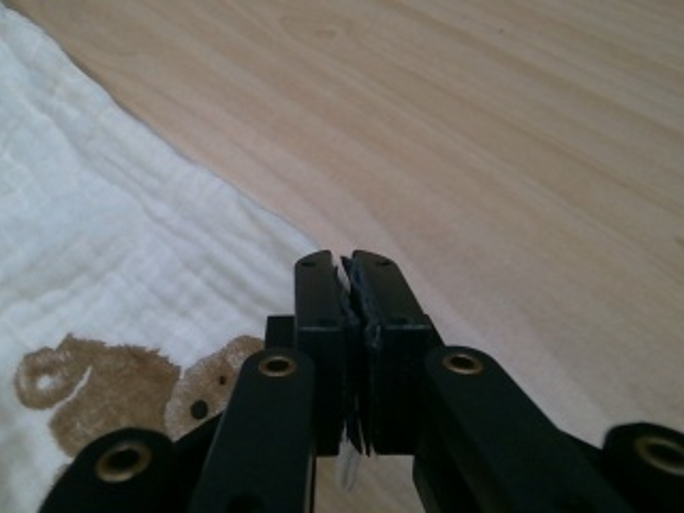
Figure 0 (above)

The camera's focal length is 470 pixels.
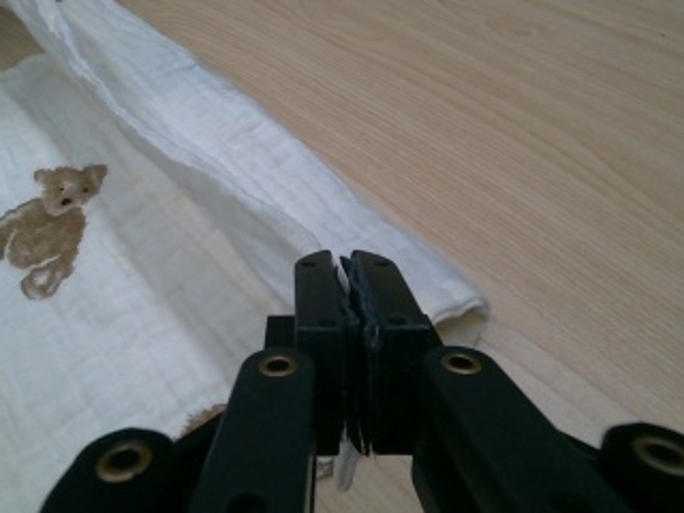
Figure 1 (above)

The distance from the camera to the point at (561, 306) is 182 mm.
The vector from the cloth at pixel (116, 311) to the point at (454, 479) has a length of 154 mm.
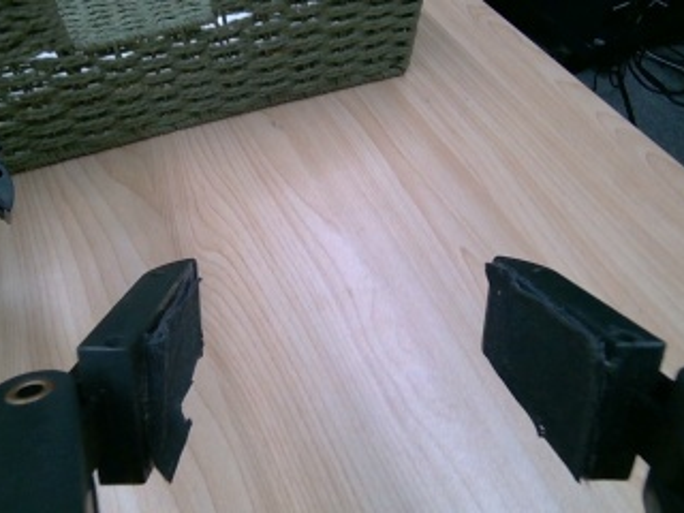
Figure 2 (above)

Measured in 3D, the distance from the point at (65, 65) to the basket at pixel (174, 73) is 62 mm.
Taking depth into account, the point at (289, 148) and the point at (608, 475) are 276 mm apart.
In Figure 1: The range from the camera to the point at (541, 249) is 198 mm.
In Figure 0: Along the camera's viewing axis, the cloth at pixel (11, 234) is 149 mm out.
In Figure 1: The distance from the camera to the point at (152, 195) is 214 mm.
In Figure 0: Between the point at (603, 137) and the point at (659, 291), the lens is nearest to the point at (659, 291).
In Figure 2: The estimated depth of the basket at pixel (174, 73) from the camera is 284 mm.
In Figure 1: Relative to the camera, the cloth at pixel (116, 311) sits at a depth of 178 mm.
